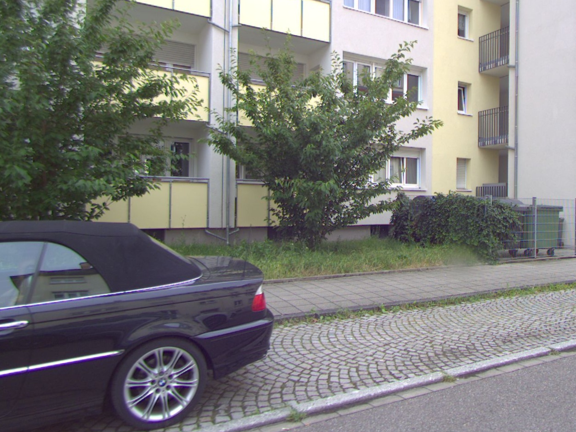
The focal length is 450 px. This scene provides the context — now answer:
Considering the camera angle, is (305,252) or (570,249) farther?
(570,249)

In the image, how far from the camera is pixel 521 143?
14.6 m

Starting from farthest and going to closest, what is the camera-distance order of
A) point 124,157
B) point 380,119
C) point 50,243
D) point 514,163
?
point 514,163 → point 380,119 → point 124,157 → point 50,243

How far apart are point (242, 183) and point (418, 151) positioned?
6678mm

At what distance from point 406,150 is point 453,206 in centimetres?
524

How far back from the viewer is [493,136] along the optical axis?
15.8 metres

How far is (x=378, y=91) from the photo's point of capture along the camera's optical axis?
9.16m

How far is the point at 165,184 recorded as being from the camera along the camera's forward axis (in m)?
12.3

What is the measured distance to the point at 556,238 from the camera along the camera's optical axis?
11.2 meters

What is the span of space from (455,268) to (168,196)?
7455mm

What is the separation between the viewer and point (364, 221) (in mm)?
14922

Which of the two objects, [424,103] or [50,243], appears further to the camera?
[424,103]

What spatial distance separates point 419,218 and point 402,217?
746 mm

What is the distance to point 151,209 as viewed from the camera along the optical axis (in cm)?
1215

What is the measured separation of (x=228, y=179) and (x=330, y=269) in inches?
207

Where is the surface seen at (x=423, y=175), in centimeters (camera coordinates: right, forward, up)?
(482, 1564, 138)

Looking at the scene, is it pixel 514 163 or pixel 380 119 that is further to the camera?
pixel 514 163

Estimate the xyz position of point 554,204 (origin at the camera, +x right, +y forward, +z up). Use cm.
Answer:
(695, 1108, 26)

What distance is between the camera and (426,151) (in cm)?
1566

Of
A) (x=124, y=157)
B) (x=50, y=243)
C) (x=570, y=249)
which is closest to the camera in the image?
(x=50, y=243)

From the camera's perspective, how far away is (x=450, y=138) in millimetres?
16113

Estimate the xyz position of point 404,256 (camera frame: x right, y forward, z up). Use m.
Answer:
(2.49, 9.45, -0.83)

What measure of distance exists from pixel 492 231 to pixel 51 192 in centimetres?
893
